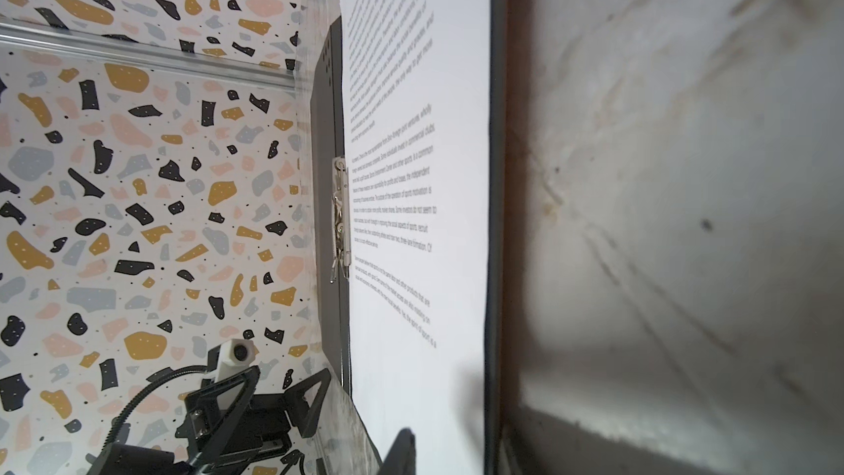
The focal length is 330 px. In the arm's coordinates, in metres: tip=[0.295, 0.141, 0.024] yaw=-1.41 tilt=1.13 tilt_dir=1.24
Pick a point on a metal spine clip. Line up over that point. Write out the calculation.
Metal spine clip: at (341, 174)
Where the gripper would land: (479, 435)
Error right in the picture ≈ -0.198 m
Error up in the picture ≈ 0.106 m
Picture right, in the arm's axes = (cos(yaw), sin(yaw)) = (cos(-1.41), sin(-1.41)) = (0.160, -0.987)
Picture up, in the arm's axes = (-sin(yaw), cos(yaw)) = (0.987, 0.160)
Move = error right × picture right + error up × picture up = -0.198 × (0.160, -0.987) + 0.106 × (0.987, 0.160) = (0.073, 0.212) m
Goal = tip + move = (0.295, 0.141) + (0.073, 0.212) = (0.368, 0.353) m
Length of the move = √(0.073² + 0.212²) = 0.224 m
Lined up already (within 0.02 m)? 0.224 ≥ 0.02, so no
